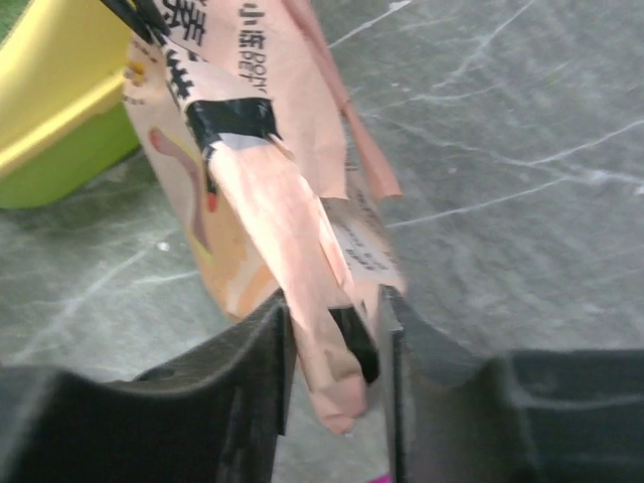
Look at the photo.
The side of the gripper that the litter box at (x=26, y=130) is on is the left.
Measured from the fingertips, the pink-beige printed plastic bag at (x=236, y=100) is 8.2 centimeters away.
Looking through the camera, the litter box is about 26.3 centimeters away.
